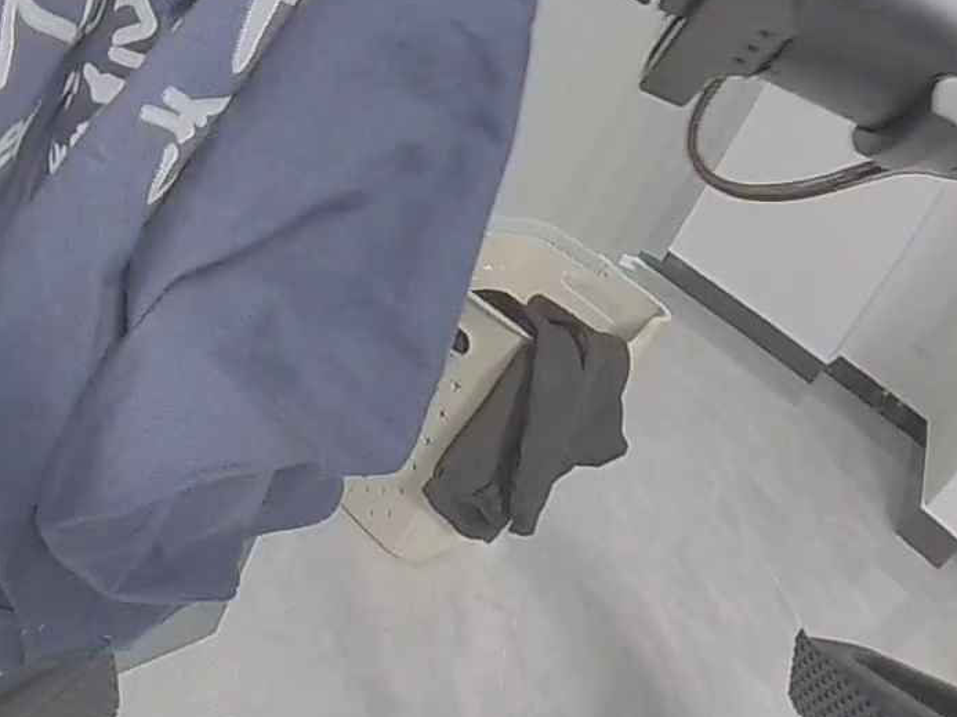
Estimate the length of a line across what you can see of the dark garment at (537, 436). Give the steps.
Actual size ≈ 22.1 cm
Endpoints: (504, 528), (581, 320)
Size in pixels = √((581 - 504)² + (528 - 320)²) = 222 px
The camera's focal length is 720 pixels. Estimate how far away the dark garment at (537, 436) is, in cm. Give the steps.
Depth = focal length × actual size / size in pixels = 720 × 22.1 / 222 = 71.7 cm
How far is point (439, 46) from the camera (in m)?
0.14
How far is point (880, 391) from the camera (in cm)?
233.1
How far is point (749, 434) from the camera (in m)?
1.66
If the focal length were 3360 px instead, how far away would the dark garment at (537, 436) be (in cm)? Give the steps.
Depth = focal length × actual size / size in pixels = 3360 × 22.1 / 222 = 334.5 cm
